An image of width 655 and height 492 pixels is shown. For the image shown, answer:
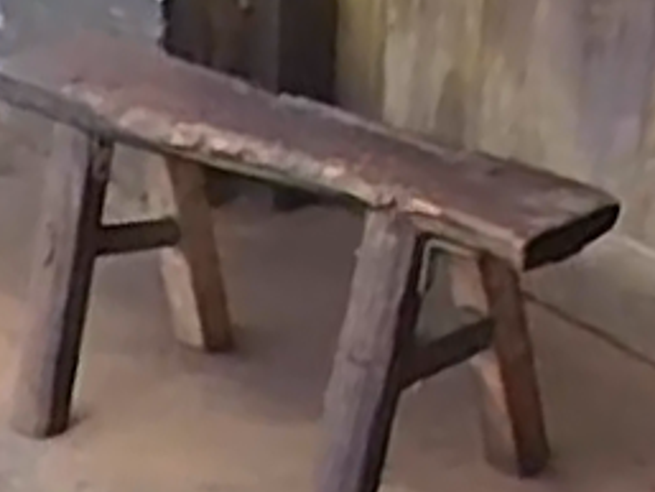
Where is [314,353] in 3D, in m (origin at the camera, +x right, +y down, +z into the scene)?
(-0.012, 0.095, 1.452)

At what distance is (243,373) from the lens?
1427mm

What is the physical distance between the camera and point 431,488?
123.0 cm

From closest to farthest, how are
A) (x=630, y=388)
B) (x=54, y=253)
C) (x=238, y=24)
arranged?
(x=54, y=253), (x=630, y=388), (x=238, y=24)

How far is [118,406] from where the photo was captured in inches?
53.23

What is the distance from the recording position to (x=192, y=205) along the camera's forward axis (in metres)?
1.342

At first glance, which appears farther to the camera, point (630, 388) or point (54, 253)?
point (630, 388)

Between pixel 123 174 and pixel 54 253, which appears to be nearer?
pixel 54 253

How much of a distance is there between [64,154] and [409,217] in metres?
0.333

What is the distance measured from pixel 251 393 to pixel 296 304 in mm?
409

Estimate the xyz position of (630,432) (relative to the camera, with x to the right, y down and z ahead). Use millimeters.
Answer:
(241, 148, 1304)

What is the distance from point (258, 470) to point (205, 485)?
0.163ft

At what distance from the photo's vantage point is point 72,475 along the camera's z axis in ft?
4.063

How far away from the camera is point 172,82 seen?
4.088 feet

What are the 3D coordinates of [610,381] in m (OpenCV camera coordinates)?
(0.251, 0.120, 1.453)

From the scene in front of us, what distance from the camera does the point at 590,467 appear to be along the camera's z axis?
4.111 feet

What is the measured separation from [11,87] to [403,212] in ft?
1.432

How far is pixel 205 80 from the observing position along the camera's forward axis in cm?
125.5

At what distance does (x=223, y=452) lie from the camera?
1.285m

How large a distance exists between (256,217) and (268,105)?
1.568 feet

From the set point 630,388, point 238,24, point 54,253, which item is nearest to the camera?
point 54,253

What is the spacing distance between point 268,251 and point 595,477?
0.577 metres
